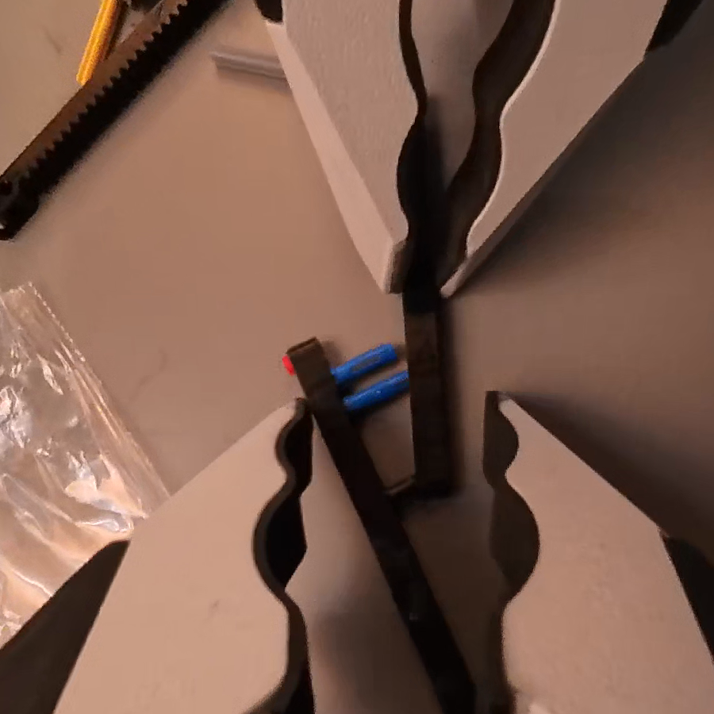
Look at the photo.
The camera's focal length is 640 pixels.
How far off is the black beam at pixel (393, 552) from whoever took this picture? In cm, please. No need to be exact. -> 14 centimeters
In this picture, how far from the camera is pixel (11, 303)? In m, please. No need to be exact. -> 0.18 meters
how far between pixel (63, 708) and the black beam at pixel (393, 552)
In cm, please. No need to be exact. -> 9 centimeters
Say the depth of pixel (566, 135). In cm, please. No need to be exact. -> 12 centimeters
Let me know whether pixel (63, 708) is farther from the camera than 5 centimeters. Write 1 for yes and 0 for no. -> 1
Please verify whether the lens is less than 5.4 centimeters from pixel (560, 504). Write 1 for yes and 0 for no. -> 0
